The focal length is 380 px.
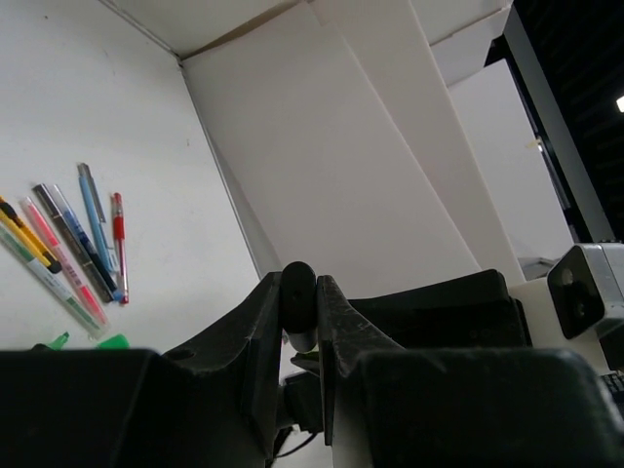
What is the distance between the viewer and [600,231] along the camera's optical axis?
148.85 inches

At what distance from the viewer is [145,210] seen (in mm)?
549

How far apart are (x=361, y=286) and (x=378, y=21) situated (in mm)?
628

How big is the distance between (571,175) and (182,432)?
15.134ft

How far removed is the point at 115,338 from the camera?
1.306ft

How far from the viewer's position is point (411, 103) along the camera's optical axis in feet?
2.97

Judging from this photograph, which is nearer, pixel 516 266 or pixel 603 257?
pixel 603 257

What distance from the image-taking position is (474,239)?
0.91 meters

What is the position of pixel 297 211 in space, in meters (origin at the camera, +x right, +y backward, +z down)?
(-0.041, -0.919, -0.068)

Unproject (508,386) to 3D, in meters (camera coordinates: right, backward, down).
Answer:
(0.017, -0.032, 0.013)

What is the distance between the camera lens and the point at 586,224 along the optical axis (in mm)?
3801

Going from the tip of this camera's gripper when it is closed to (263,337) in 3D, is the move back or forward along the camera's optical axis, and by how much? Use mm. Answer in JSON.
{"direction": "back", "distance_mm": 61}

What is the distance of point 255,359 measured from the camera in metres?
0.08

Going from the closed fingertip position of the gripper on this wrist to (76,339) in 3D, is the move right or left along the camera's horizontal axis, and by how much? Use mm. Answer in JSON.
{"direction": "left", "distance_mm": 226}

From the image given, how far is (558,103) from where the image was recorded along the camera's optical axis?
380.4 cm

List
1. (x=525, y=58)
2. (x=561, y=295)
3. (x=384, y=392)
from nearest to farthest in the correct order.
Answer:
1. (x=384, y=392)
2. (x=561, y=295)
3. (x=525, y=58)

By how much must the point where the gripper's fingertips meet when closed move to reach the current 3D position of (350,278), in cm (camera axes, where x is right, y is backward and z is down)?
(9.1, -75.9, 7.6)

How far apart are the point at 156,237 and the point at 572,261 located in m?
0.51

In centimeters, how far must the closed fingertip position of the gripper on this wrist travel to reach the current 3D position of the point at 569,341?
15.5

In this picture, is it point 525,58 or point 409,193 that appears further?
point 525,58

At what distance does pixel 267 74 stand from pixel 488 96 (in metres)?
1.44

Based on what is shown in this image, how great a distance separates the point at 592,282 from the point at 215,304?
54.7 cm

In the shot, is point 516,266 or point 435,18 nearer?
point 516,266

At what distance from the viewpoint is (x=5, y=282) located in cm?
32.5

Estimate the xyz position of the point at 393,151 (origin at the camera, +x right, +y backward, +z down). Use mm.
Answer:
(185, -898, -207)

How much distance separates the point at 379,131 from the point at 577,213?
3.84m

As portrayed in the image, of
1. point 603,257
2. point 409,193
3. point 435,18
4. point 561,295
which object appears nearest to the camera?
point 603,257
